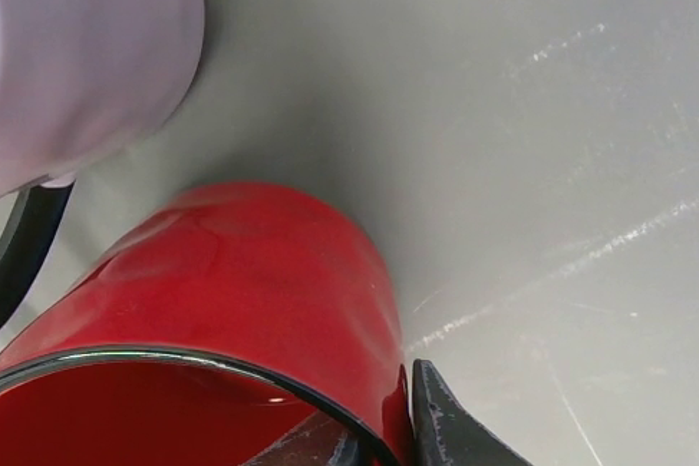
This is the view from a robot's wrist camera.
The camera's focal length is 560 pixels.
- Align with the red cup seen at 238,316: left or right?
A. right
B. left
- B. left
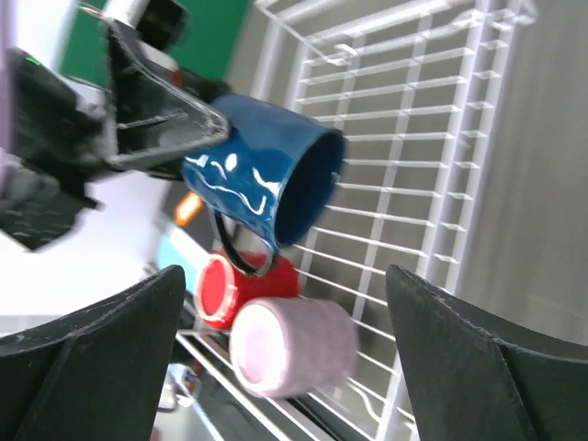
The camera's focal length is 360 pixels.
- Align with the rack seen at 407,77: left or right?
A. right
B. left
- A. right
